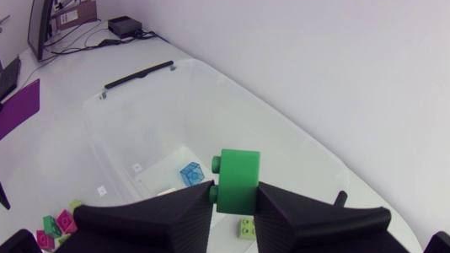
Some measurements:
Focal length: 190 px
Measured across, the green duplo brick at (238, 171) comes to 1.9 centimeters.
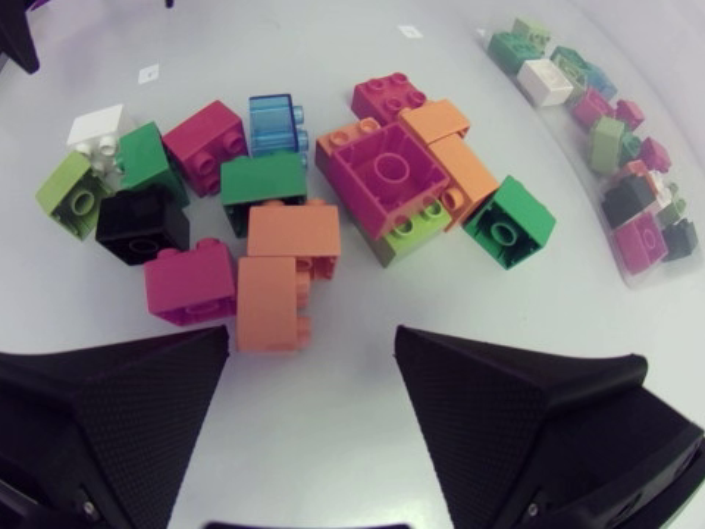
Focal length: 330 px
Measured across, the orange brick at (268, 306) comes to 1.9 centimeters.
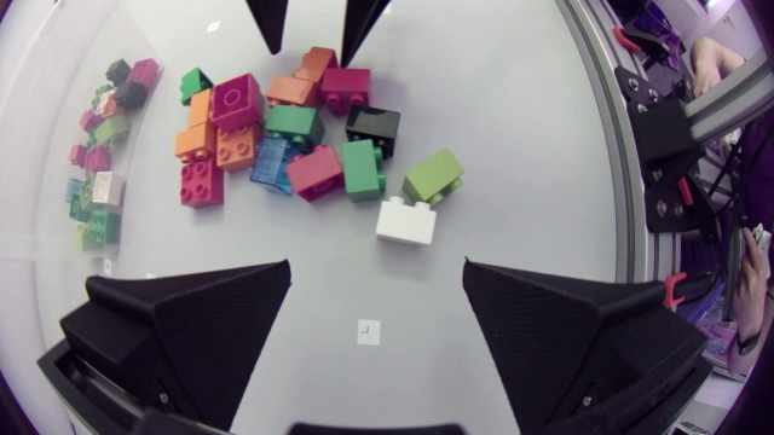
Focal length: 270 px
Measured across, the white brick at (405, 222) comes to 2.0 centimeters.
